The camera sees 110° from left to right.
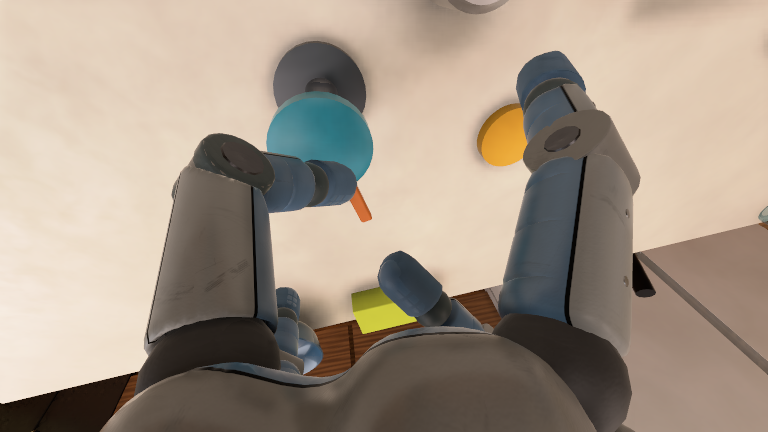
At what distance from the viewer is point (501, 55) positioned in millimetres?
239

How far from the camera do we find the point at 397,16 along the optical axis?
0.680ft

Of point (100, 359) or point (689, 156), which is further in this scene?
point (100, 359)

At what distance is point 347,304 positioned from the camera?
0.464 m

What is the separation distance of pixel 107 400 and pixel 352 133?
2.669 meters

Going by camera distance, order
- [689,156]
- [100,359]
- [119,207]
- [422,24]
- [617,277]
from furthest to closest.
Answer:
[100,359] > [689,156] > [119,207] > [422,24] > [617,277]

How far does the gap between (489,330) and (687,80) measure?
371 millimetres

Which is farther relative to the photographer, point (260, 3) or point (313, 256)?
point (313, 256)

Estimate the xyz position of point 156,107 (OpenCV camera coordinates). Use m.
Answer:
(-0.184, -0.088, 0.219)

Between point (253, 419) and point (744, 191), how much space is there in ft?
2.434

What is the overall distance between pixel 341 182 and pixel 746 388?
5.934ft

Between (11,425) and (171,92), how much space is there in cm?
300.6

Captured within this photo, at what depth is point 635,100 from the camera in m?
0.294

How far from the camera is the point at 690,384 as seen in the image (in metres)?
1.067

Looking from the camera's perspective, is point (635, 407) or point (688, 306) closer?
point (635, 407)

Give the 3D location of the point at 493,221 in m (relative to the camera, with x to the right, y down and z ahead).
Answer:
(0.156, 0.008, 0.386)

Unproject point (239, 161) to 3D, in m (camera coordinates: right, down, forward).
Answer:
(-0.041, -0.015, 0.076)

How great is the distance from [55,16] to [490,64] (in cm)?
31.6

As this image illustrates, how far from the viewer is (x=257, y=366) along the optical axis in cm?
4.5

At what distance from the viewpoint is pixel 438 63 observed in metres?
0.234

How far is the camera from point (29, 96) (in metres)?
0.200

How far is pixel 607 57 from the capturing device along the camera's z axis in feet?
0.844

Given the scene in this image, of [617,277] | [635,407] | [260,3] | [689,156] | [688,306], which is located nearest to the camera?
[617,277]
